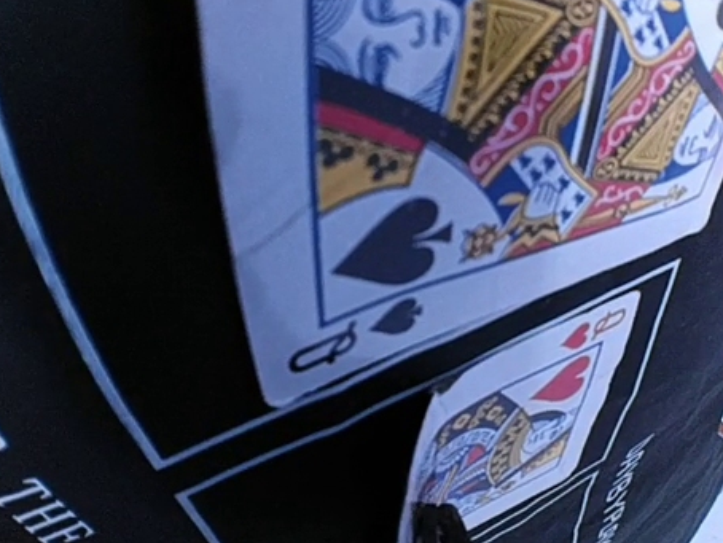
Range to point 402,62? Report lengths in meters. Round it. About 0.04 m from the camera.
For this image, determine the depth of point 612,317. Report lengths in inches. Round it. Around 4 in.
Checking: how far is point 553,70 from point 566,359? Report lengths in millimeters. About 55 mm apart.
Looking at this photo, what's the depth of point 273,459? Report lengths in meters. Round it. It's about 0.07 m away.
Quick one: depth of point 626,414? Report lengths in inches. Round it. 5 in, roughly.
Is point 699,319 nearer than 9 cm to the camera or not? No.
